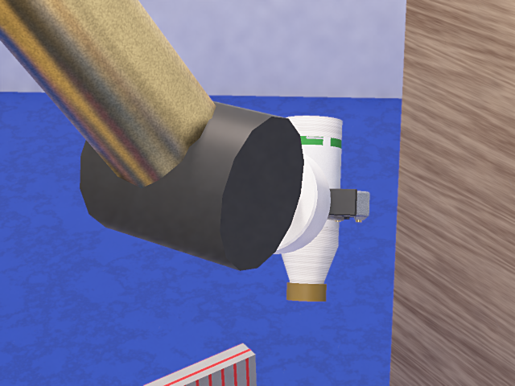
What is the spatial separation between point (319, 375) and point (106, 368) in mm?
514

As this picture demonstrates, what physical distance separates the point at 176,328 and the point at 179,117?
216.3 cm

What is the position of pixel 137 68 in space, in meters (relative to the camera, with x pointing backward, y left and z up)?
(-0.422, 0.051, 0.052)

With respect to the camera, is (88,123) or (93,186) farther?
(93,186)

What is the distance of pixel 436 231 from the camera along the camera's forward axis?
1.785 m

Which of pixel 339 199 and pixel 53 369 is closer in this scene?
pixel 339 199

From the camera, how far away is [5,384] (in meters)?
2.386

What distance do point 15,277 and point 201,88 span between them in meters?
2.441

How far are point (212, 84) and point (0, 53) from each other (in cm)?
83.7

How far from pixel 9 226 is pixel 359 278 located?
1084mm

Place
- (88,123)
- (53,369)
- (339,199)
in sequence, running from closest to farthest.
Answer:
(88,123) → (339,199) → (53,369)

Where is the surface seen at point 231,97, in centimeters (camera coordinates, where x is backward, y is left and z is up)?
(-385.0, 10.1, 36.7)

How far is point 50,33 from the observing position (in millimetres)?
401

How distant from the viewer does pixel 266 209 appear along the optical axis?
0.472 meters

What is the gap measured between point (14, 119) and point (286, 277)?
1.477 m

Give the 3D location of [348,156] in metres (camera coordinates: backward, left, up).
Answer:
(-3.385, -0.306, 0.124)

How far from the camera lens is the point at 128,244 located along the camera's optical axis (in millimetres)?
2927

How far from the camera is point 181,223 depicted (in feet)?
1.479

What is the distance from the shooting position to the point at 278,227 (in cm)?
48.7

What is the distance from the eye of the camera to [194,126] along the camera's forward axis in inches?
17.55

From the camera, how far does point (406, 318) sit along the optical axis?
1943 mm

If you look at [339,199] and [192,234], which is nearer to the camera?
[192,234]

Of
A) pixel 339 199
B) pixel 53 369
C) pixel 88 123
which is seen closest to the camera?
pixel 88 123
